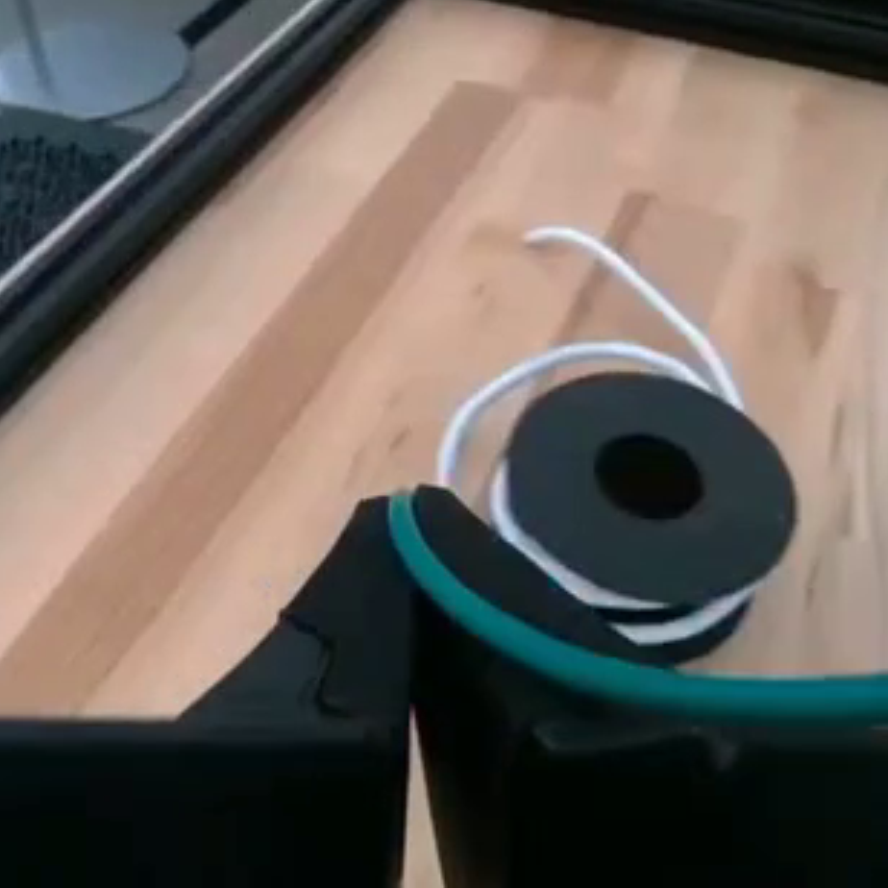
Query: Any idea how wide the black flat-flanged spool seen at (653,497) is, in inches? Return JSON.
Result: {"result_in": 2.6}
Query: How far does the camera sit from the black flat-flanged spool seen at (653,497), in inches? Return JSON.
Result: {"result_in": 9.1}
